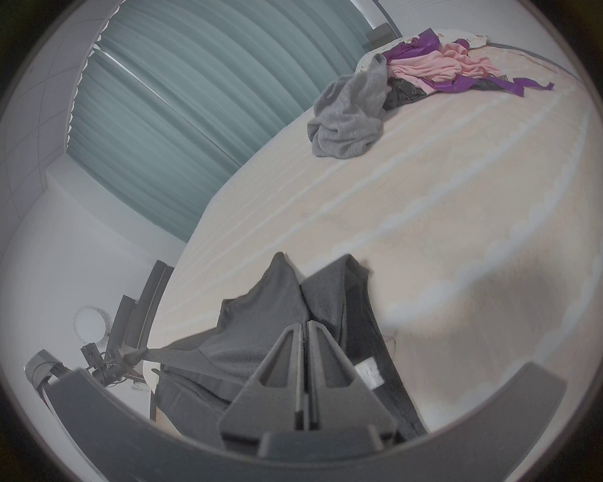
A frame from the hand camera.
(1) Distance to the surface at (x=324, y=147) exceeds distance to the surface at (x=355, y=308) by how much? I need it in mm.
Solution: 144 mm
(2) Estimate the distance between the camera and the surface at (x=368, y=315). I need it in mm.
Solution: 108 mm
(3) Judge whether the surface at (x=427, y=120) lies more than 80 mm away from the camera. Return a boolean.
Solution: True
